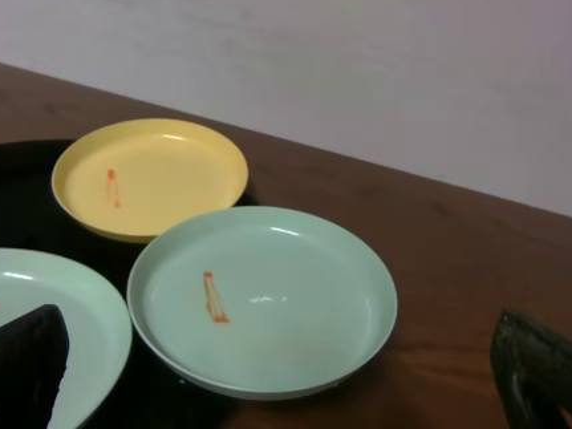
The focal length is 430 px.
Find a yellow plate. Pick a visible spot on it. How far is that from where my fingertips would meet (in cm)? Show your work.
Where the fingertips would meet: at (272, 346), depth: about 9.5 cm
Yellow plate: at (151, 171), depth: about 43.9 cm
Ahead = object depth - fingertip depth = 43.9 - 9.5 = 34.4 cm
Right of the fingertips: about -12.4 cm
Down from the fingertips: about -5.1 cm
Total distance = sqrt(ahead^2 + right^2 + down^2) = sqrt(34.4^2 + (-12.4)^2 + (-5.1)^2) = 36.9 cm
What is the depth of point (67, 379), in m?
0.250
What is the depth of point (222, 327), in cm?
28.6
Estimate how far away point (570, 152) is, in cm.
53.8
